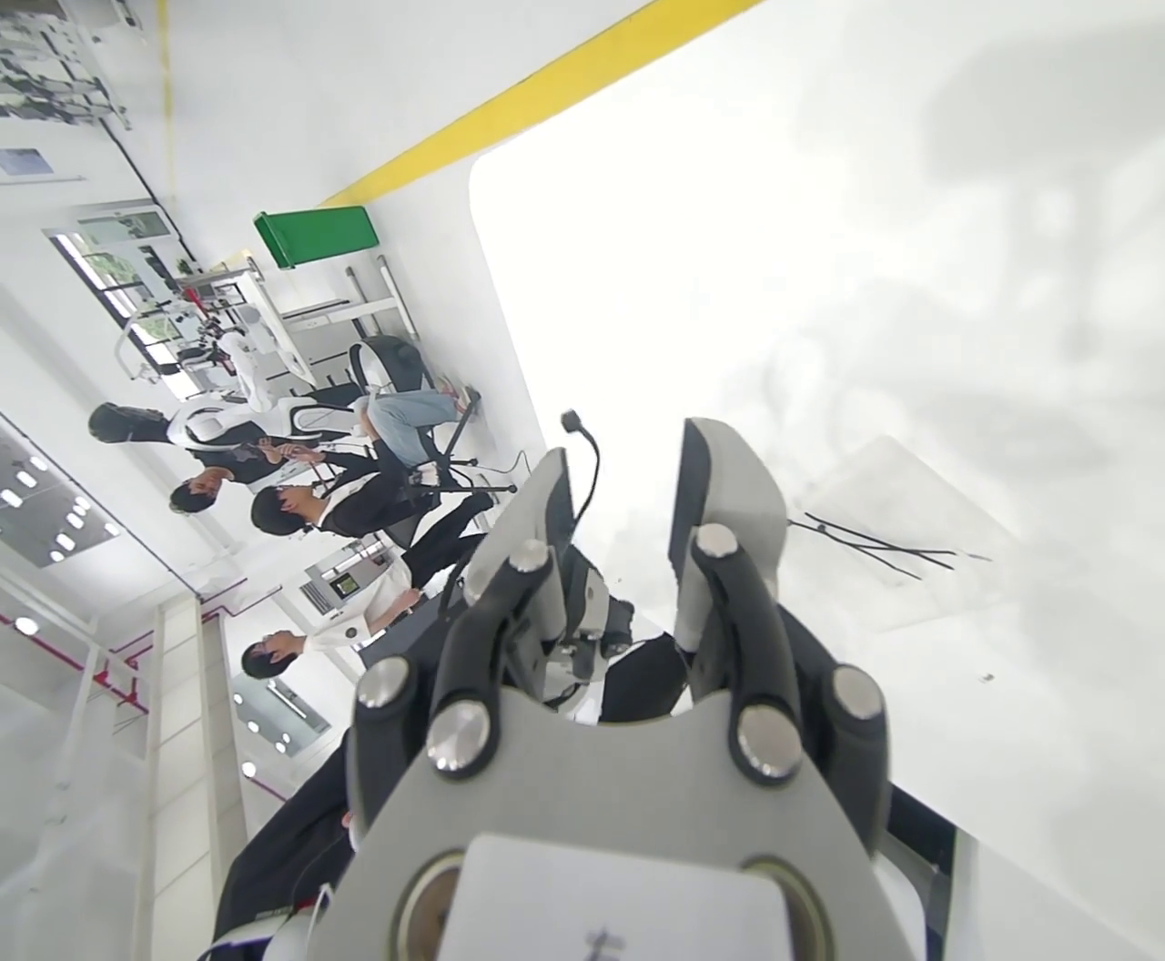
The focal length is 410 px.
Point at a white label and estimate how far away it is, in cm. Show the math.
Position in the image: (627, 896)
Edge pixels: (453, 898), (785, 898)
Apparent size = 785 - 453 = 332 px
Real size: about 3.6 cm
Depth = focal length * real size / apparent size = 410 * 3.6 / 332 = 4.4 cm
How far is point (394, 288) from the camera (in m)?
2.364
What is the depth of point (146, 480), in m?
4.650
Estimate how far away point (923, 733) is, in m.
0.325
